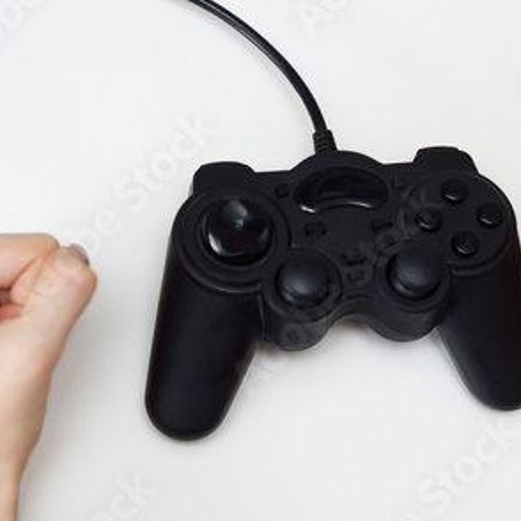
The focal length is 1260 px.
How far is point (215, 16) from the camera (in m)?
0.61
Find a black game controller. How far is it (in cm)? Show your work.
Location: (337, 275)
Edges: (163, 296), (518, 254)
Span in the image = √((518 − 163)² + (296 − 254)²) = 357 px
Physical span ≈ 14.5 cm
Distance from the camera = focal length × physical span ÷ span in the image = 1260 × 14.5 ÷ 357 = 51.2 cm
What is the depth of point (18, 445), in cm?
47.7
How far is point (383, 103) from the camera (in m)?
0.60
